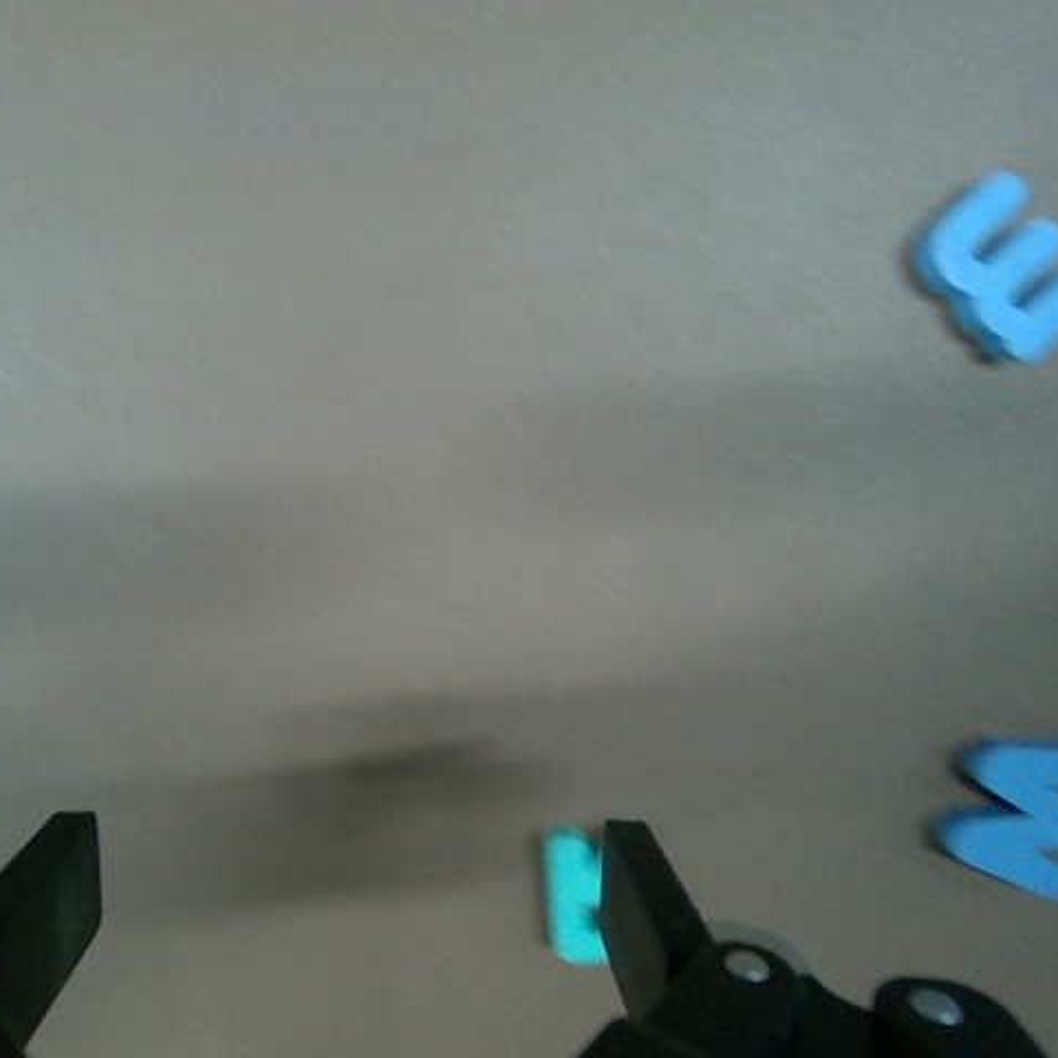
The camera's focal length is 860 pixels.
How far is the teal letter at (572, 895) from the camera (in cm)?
21.0
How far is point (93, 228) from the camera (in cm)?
18.8
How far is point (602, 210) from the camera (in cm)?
18.6
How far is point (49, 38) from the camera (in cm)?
18.1
